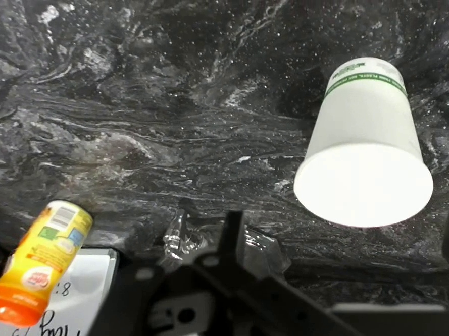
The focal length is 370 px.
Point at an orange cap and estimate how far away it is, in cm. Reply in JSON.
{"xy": [13, 304], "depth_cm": 48.7}
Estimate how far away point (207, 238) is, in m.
0.521
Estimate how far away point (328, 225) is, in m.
0.505
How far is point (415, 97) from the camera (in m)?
0.317
